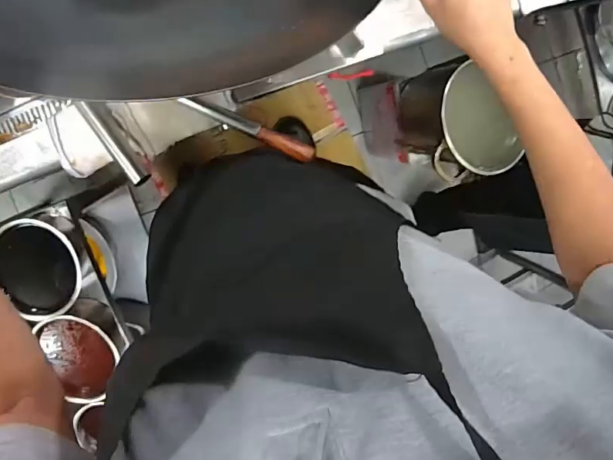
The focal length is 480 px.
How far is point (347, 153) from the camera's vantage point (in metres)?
1.552

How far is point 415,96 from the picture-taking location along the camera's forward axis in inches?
42.55

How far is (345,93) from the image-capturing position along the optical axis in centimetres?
153.8

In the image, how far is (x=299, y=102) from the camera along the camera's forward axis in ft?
4.922

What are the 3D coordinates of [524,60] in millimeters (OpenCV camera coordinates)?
(211, -150, 394)

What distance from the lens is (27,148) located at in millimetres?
678

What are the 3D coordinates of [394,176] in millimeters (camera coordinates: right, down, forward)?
(305, -177, 1618)

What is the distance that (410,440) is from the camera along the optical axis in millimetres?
199

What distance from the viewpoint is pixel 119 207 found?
1.247 metres

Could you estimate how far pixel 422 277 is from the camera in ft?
0.988

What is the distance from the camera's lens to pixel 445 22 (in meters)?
0.412
